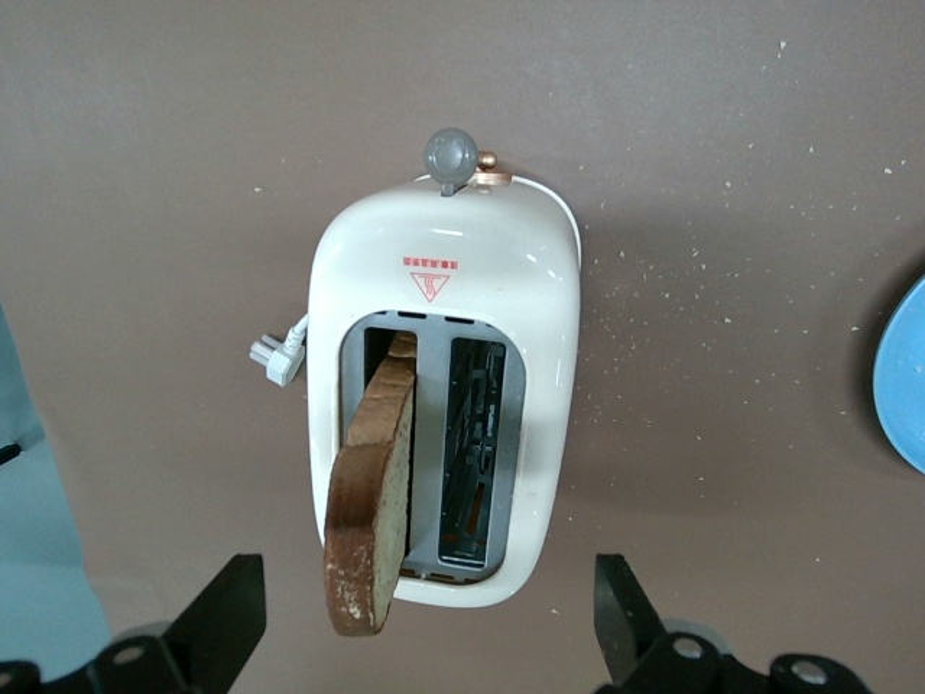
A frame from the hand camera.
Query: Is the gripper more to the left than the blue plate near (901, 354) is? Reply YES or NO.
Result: YES.
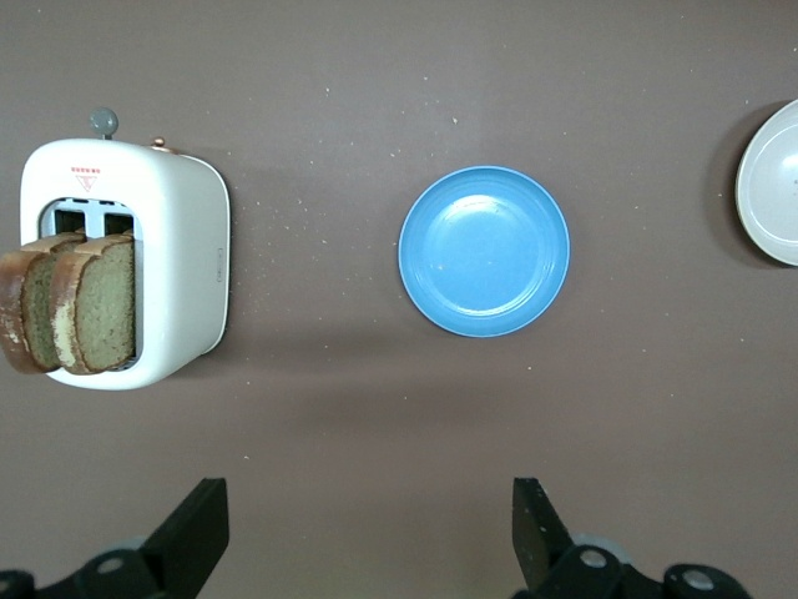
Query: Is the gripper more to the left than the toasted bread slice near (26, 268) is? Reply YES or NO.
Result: NO.
